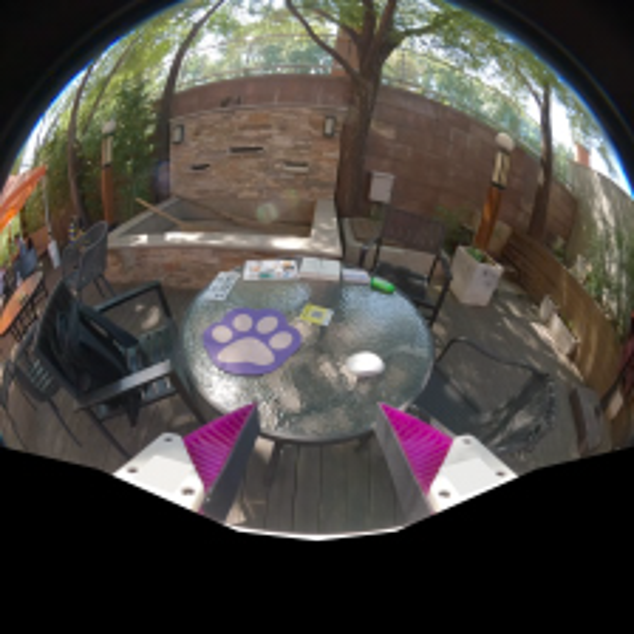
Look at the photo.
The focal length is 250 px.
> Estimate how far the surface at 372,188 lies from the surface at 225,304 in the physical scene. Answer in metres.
approx 3.17 meters
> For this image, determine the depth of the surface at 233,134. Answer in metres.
Looks like 2.58 meters.
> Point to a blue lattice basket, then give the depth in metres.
I don't see the blue lattice basket anywhere in the frame.
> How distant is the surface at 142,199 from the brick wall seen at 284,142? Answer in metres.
Estimated: 2.20 meters.
